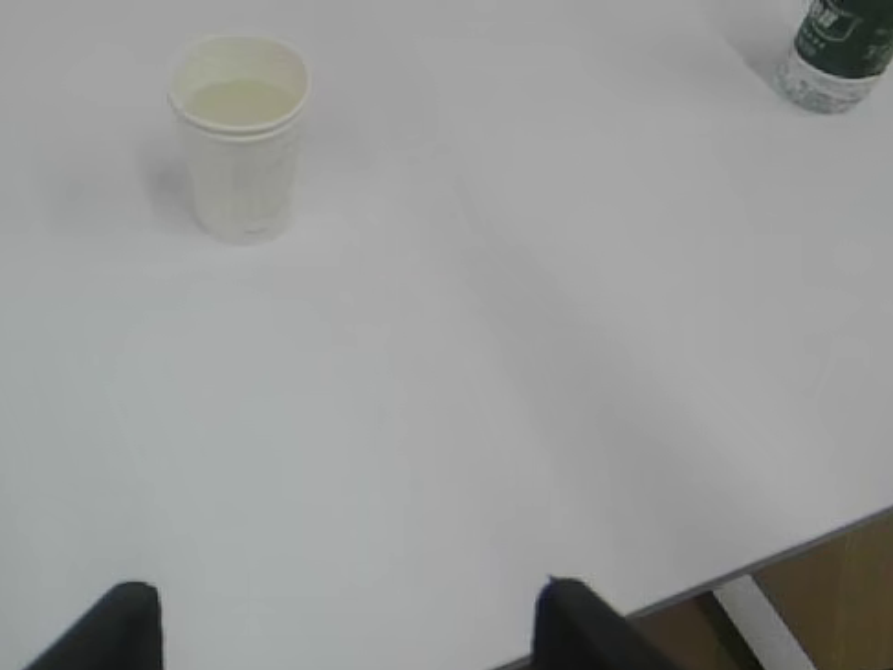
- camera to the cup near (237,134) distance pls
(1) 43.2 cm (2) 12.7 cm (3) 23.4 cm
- 1
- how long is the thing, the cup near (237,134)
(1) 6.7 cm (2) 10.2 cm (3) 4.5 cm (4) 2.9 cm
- 2
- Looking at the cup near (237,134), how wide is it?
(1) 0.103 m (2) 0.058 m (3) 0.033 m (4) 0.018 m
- 2
